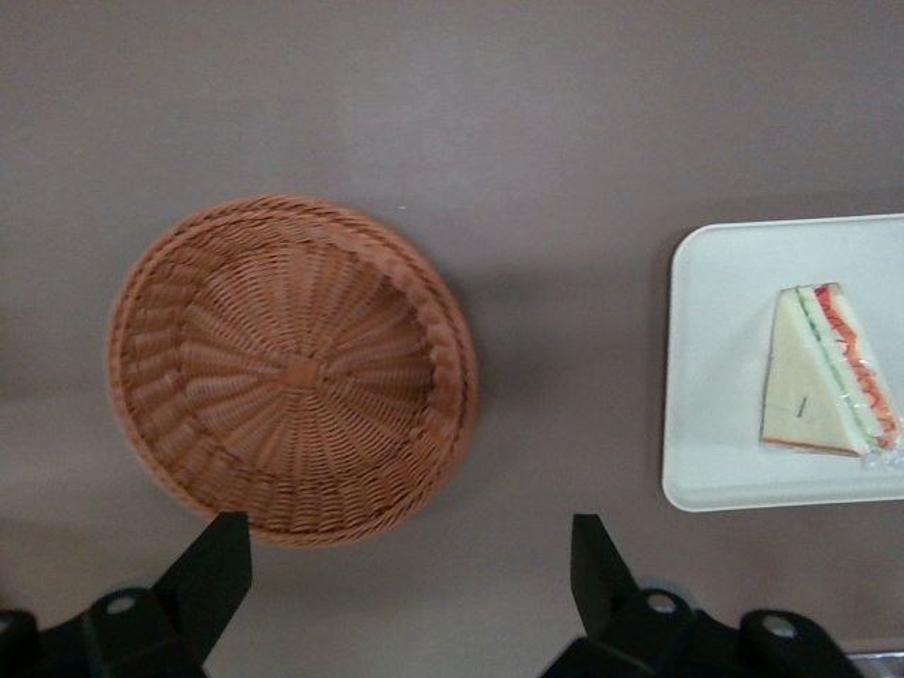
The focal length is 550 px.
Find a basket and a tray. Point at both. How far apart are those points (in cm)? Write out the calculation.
Basket: pixel (293, 363), depth ≈ 47.0 cm
Tray: pixel (729, 267), depth ≈ 46.2 cm
Offset across the image ≈ 38.0 cm
Depth offset = 47.0 − 46.2 = 0.8 cm
Straight-line distance = √(offset across the image² + depth offset²) = √(38.0² + 0.8²) = 38.0 cm
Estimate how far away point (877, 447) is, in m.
0.397
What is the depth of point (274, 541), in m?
0.469
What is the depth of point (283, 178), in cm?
44.4
